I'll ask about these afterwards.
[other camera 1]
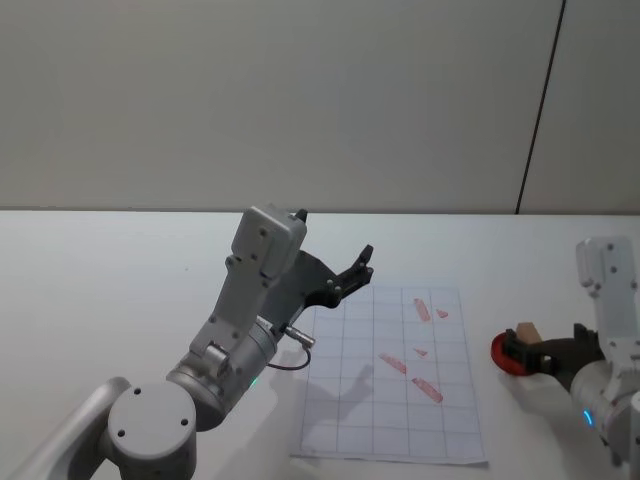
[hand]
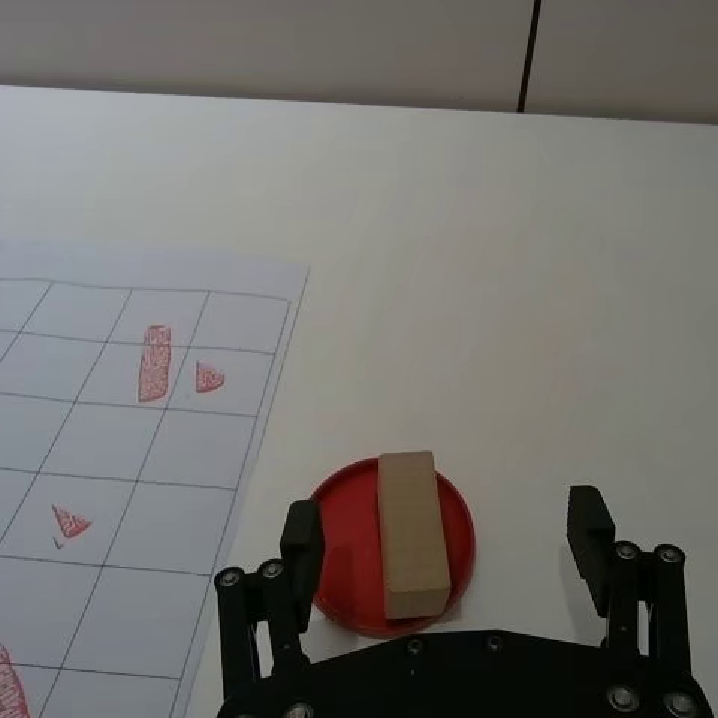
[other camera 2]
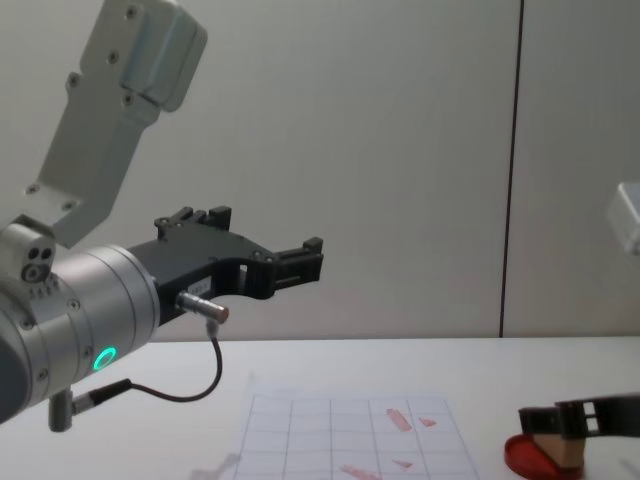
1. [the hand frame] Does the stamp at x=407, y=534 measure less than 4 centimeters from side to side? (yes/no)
Yes.
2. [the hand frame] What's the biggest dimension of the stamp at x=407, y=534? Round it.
Approximately 5 centimeters.
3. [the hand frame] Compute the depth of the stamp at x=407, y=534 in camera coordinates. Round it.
Approximately 19 centimeters.
